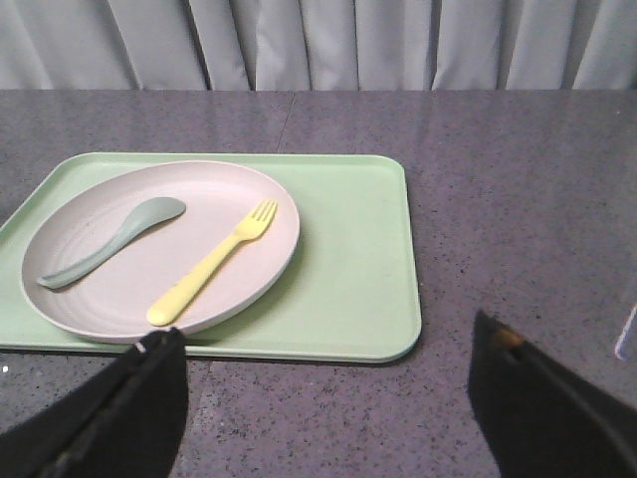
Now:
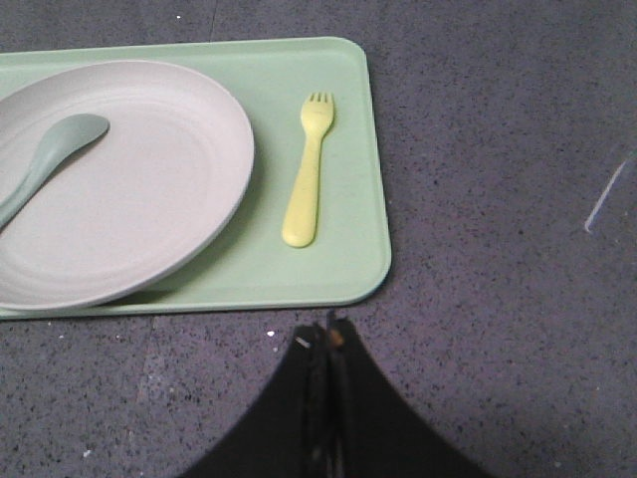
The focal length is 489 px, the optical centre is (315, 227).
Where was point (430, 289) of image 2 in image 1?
[456, 358]
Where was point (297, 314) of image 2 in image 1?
[335, 369]
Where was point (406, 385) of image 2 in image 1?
[432, 439]
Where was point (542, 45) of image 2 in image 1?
[556, 171]
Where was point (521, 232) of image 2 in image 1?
[538, 316]
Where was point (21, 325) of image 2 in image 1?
[99, 359]
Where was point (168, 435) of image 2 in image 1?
[216, 463]
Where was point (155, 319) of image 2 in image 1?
[213, 363]
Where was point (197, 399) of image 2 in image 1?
[243, 434]
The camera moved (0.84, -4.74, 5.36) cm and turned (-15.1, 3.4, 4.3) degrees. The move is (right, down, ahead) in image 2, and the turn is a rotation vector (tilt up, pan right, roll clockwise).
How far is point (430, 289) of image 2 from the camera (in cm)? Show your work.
Match in image 1: (456, 358)
Lens distortion: small
Corrected for the turn = (456, 358) rotated by (15.1, -3.4, -4.3) degrees = (425, 216)
Disparity in y = 216 - 289 = -73 px
Pixels from centre = 216 - 227 = -11 px
Depth = (focal length · move down - pixels from centre · move ahead) / disparity = (489 · (-4.74) - (-11) · 5.36) / (-73) = (-2317.86 - (-58.96)) / (-73) = -2258.9 / (-73) = 30.9 cm
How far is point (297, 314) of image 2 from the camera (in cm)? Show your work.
Match in image 1: (335, 369)
Lens distortion: small
Corrected for the turn = (335, 369) rotated by (15.1, -3.4, -4.3) degrees = (311, 236)
Disparity in y = 236 - 314 = -78 px
Pixels from centre = 236 - 227 = 9 px
Depth = (focal length · move down - pixels from centre · move ahead) / disparity = (489 · (-4.74) - 9 · 5.36) / (-78) = (-2317.86 - 48.24) / (-78) = -2366.1 / (-78) = 30.3 cm
